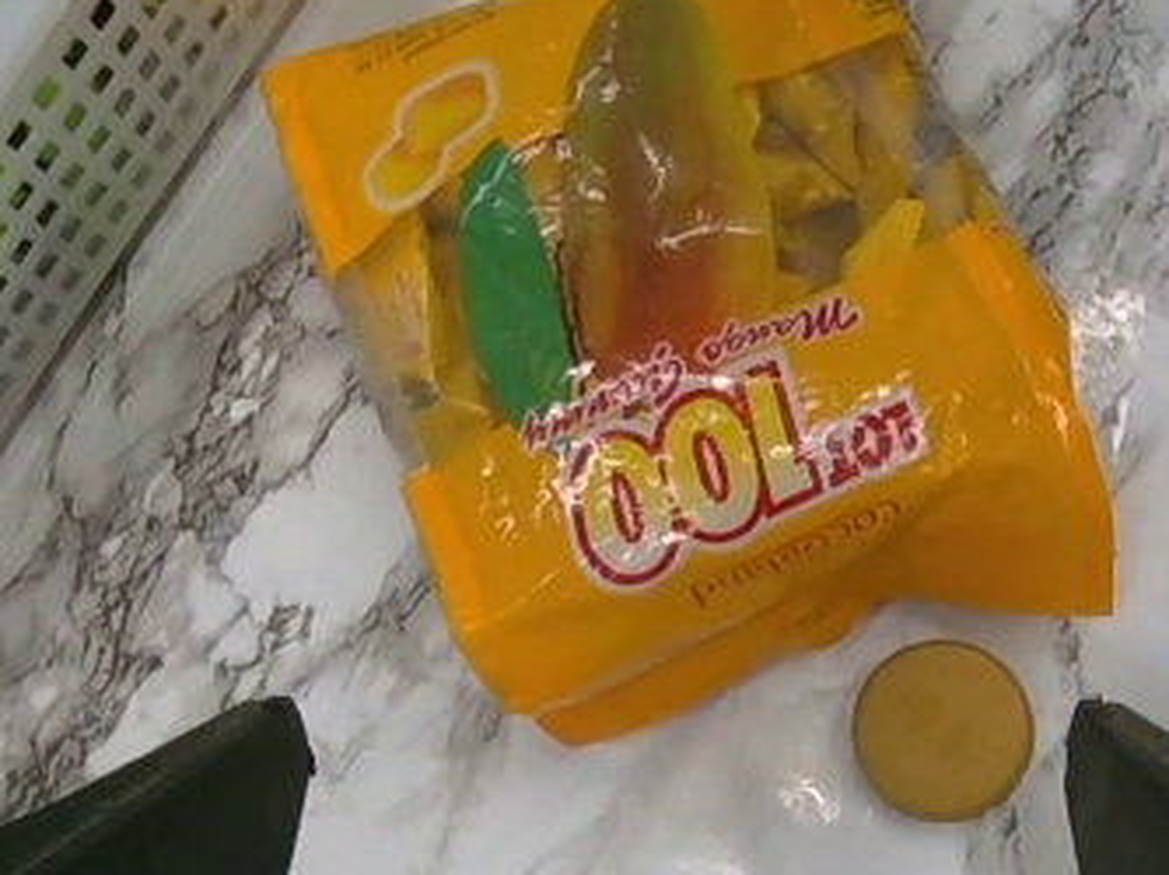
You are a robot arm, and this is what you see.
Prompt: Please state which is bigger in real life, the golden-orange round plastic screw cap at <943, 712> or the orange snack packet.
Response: The orange snack packet

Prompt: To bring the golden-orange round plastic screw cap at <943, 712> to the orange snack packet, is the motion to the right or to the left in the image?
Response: Left

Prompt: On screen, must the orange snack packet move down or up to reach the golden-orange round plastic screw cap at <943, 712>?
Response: Down

